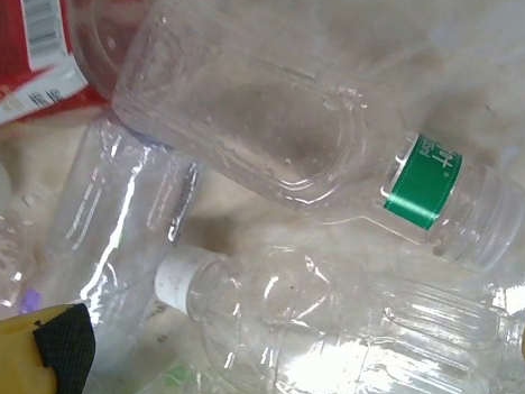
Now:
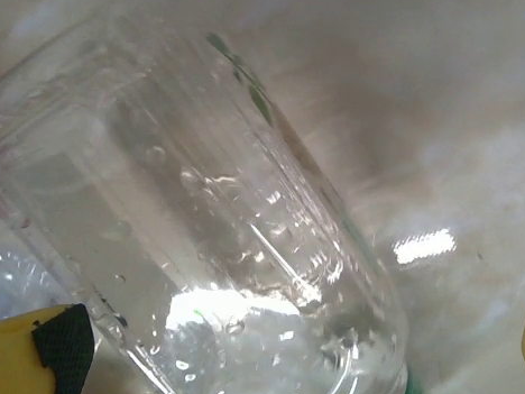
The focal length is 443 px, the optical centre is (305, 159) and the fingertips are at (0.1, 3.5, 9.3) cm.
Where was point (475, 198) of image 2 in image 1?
[475, 61]
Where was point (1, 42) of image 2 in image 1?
[171, 1]
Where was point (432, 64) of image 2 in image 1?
out of view
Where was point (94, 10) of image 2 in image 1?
out of view
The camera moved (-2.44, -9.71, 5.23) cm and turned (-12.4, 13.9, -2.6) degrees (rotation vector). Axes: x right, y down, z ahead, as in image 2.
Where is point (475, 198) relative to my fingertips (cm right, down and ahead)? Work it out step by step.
In image 1: (475, 61)
Lens distortion: small
Without the rotation = (475, 61) rotated by (12.4, -13.9, 2.6) degrees = (374, -31)
Parallax in y = -31 - 198 = -229 px
Pixels from centre = -31 - 159 = -190 px
Depth = (focal length × move down - pixels from centre × move ahead) / parallax = (443 × (-9.71) - (-190) × 5.23) / (-229) = (-4301.53 - (-993.7)) / (-229) = -3307.83 / (-229) = 14.4 cm
Right of the camera = (x - centre x) × depth / focal length = (475 - 305) × 14.4 / 443 = 5.5 cm
Down from the camera = (y - centre y) × depth / focal length = (198 - 159) × 14.4 / 443 = 1.3 cm
Offset = (right, down, depth) - fingertips = (5.5, 1.3, 14.4) - (0.1, 3.5, 9.3) = (5.4, -2.2, 5.1) cm
Between the fingers? no
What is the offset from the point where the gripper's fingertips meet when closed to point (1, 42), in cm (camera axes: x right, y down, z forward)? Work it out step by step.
In image 1: (171, 1)
Lens distortion: small
Without the rotation = (171, 1) rotated by (12.4, -13.9, 2.6) degrees = (27, -157)
Parallax in y = -157 - 42 = -199 px
Pixels from centre = -157 - 159 = -316 px
Depth = (focal length × move down - pixels from centre × move ahead) / parallax = (443 × (-9.71) - (-316) × 5.23) / (-199) = (-4301.53 - (-1652.68)) / (-199) = -2648.85 / (-199) = 13.3 cm
Right of the camera ≈ -9.3 cm
Down from the camera ≈ -3.6 cm
Offset = (right, down, depth) - fingertips = (-9.3, -3.6, 13.3) - (0.1, 3.5, 9.3) = (-9.4, -7.1, 4.0) cm
Between the fingers? no
